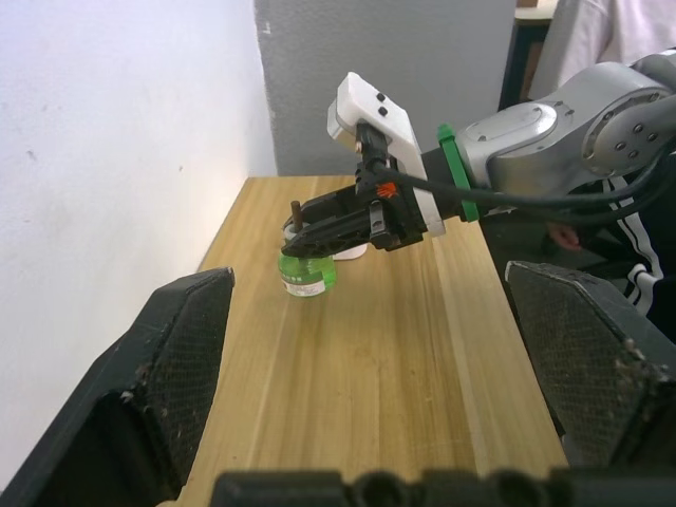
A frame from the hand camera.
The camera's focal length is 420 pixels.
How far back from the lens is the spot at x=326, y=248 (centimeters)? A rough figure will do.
32 centimeters.

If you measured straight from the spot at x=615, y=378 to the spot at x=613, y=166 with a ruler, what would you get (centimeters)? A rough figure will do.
23 centimeters.

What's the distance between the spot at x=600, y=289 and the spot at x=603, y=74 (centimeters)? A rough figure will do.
23 centimeters.

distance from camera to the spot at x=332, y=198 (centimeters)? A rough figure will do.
30 centimeters.

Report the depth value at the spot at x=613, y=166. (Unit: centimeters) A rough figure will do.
25 centimeters.

